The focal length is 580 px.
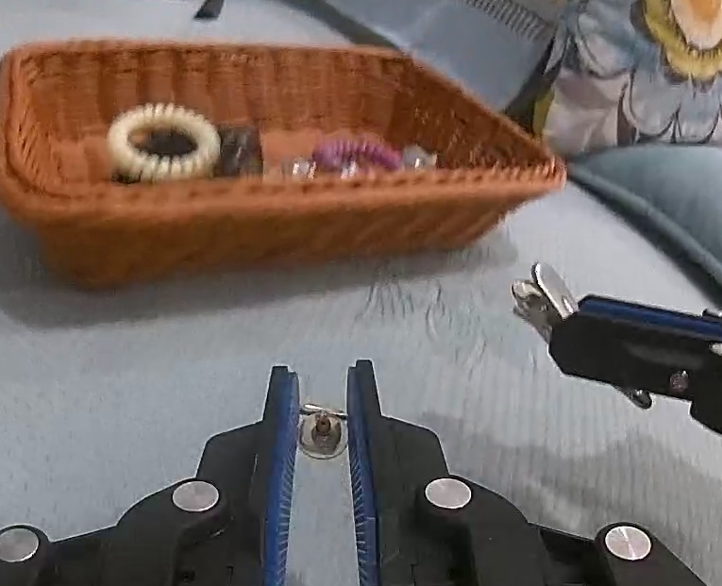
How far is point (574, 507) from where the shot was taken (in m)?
0.204

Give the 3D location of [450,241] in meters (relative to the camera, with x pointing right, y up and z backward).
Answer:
(0.050, 0.029, -0.323)

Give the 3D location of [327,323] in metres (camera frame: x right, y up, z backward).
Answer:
(-0.015, -0.013, -0.256)

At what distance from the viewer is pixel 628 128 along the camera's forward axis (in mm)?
499

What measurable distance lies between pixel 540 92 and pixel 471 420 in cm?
41.6

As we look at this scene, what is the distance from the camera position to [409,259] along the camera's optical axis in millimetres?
312

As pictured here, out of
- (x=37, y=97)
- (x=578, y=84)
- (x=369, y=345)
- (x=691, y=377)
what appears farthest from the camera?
(x=578, y=84)

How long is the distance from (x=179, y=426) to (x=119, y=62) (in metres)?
0.238

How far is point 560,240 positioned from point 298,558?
30.1 centimetres

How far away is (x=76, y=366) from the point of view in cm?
19.9

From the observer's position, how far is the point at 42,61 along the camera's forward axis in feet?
0.927

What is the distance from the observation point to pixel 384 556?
74 mm

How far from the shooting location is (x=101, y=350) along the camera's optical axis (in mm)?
209

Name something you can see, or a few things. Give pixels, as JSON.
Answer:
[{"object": "wicker basket", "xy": [270, 174]}]

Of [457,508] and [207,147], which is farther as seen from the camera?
[207,147]

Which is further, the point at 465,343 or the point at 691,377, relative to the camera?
the point at 465,343

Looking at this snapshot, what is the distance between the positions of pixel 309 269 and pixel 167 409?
0.110 m

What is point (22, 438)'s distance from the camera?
168 mm
